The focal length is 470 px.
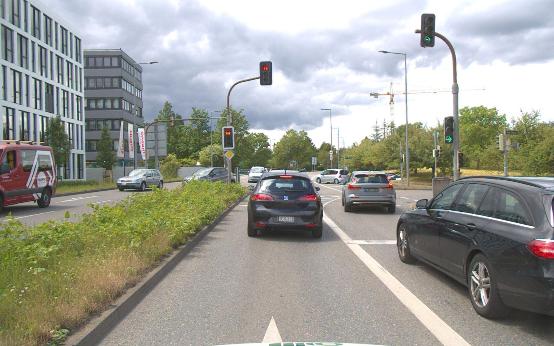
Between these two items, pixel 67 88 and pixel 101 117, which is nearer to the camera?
pixel 67 88

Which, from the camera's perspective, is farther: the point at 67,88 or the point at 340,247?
the point at 67,88

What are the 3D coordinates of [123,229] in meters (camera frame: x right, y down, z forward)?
(-2.85, 1.02, 8.42)

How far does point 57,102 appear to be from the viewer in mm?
53137

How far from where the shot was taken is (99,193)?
28075mm

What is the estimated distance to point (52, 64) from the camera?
51.8 meters

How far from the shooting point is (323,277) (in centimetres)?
678

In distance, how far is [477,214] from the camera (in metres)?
5.63

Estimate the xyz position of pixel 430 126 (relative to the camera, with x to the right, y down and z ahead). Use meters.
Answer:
(17.34, -4.84, 54.37)

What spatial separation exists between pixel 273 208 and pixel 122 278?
5062mm

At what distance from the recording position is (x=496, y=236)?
4939 mm

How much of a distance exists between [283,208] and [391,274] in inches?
146

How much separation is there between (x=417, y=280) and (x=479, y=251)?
153cm

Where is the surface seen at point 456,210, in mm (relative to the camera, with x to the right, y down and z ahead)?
(2449, 535, 6514)

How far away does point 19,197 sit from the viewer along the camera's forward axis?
53.0ft

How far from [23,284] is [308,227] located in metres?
6.43

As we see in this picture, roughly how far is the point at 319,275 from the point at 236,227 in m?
5.66

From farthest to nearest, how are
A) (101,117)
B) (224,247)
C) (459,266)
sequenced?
(101,117), (224,247), (459,266)

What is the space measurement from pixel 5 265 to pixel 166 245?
2.91 meters

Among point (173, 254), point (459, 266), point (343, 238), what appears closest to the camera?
point (459, 266)

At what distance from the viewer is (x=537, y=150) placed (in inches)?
1906

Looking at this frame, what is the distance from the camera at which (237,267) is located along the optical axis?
7.28m

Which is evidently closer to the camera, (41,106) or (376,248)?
(376,248)
